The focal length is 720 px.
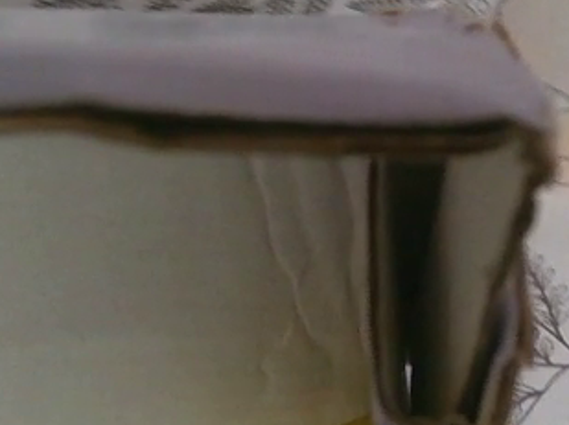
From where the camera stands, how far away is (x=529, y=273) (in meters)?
0.124

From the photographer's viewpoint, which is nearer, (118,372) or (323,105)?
(323,105)

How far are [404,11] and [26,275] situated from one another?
7.5cm

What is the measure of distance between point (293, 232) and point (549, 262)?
0.046 m

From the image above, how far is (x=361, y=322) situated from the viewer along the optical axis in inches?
4.88

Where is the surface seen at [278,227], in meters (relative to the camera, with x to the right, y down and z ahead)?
(-0.001, 0.002, 0.123)

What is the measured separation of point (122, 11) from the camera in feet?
0.384

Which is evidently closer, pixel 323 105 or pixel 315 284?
pixel 323 105

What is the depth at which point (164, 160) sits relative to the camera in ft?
0.398

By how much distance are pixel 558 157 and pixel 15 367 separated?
0.324ft

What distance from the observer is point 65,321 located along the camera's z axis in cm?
12.8

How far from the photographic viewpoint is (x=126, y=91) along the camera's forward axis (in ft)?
0.364

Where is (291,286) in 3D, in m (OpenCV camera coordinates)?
(0.002, 0.013, 0.126)

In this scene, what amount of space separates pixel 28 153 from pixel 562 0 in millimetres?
90

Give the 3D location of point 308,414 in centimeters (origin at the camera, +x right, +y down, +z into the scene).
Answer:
(0.5, 3.6, 13.1)

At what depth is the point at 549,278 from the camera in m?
0.125

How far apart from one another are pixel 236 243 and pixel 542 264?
0.054 meters

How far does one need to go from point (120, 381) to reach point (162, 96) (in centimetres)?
5.1

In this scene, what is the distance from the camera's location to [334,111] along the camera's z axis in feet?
0.329

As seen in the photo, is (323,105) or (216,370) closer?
(323,105)

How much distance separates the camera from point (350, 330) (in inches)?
4.98
